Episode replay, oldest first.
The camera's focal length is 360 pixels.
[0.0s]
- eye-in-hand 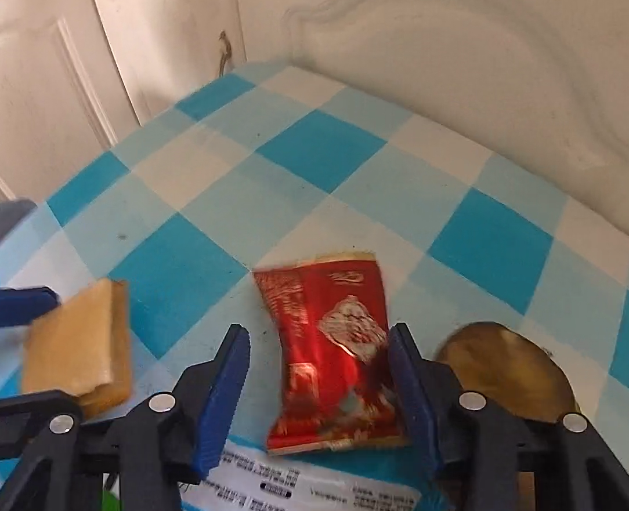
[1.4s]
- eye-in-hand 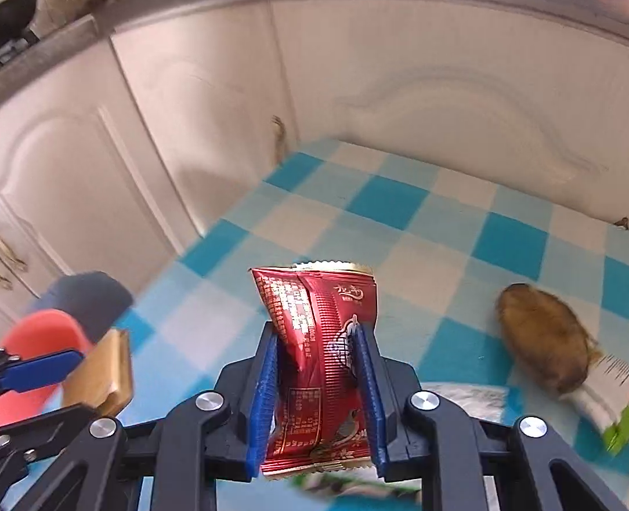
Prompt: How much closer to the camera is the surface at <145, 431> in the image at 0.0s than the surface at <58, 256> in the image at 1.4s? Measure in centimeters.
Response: 53.0 cm

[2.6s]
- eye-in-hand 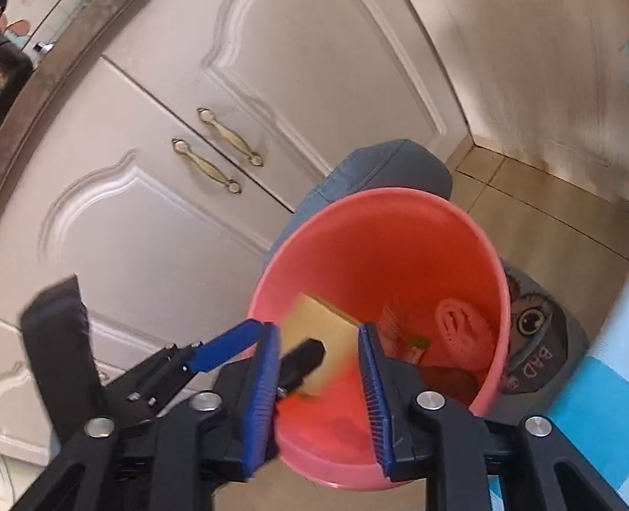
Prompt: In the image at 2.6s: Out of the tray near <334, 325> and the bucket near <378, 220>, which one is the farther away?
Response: the bucket

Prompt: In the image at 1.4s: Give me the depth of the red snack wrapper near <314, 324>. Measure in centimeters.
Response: 11.3 cm

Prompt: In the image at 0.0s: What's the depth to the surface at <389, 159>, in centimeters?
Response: 19.4 cm

